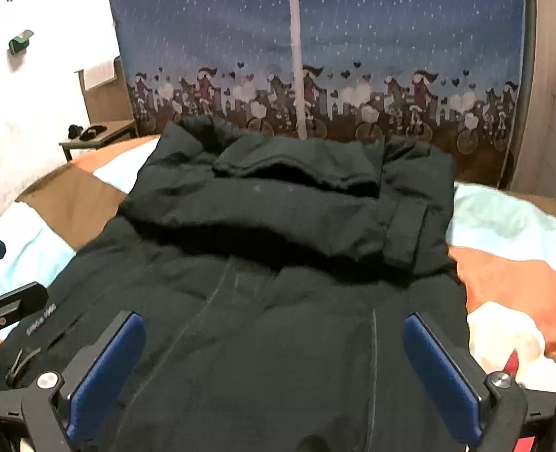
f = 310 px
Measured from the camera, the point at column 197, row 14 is 34.0 inches away.
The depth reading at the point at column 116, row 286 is 13.5 inches.
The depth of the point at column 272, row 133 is 41.3 inches.
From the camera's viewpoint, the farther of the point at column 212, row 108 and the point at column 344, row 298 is the point at column 212, row 108.
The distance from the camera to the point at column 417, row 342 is 3.8 inches.
